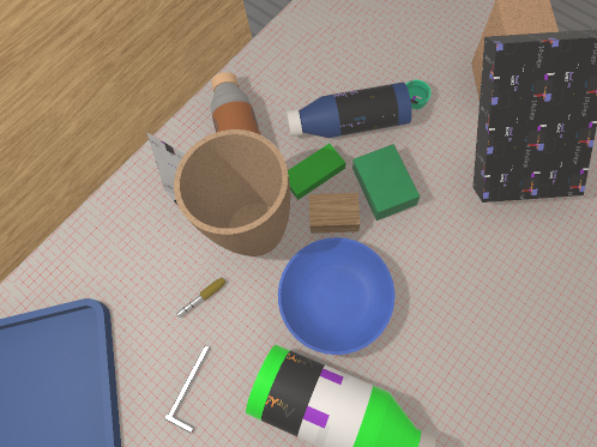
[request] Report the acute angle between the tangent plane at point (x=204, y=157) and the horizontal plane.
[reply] around 88 degrees
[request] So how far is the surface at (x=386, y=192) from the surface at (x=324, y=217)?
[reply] around 7.1cm
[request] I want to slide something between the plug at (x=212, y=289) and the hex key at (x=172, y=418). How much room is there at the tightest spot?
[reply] around 3.8cm
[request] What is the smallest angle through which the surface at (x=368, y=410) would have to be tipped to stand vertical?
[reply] around 70 degrees
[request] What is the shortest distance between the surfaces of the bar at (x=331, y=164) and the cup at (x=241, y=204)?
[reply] around 2.1cm
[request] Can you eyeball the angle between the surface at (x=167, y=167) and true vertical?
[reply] around 17 degrees
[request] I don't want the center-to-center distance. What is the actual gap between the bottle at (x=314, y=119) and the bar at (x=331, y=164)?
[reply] around 0.6cm
